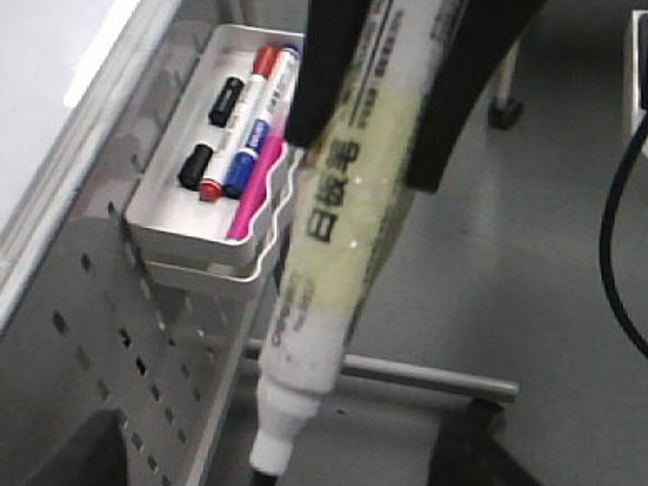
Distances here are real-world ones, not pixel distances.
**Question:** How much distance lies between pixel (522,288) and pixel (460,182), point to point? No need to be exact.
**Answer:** 23 cm

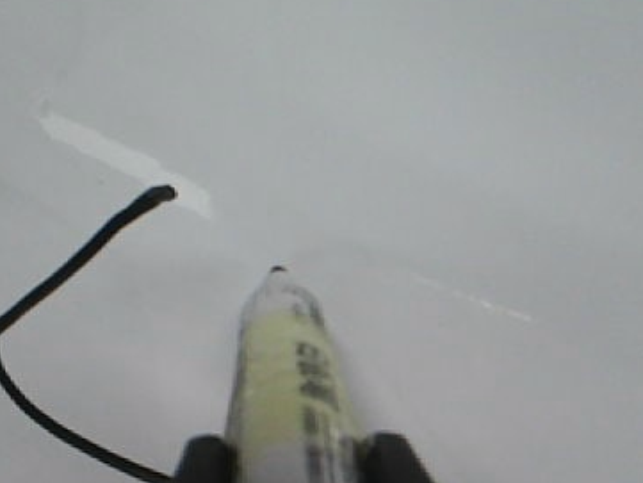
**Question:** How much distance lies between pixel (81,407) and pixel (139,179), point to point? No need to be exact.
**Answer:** 6 cm

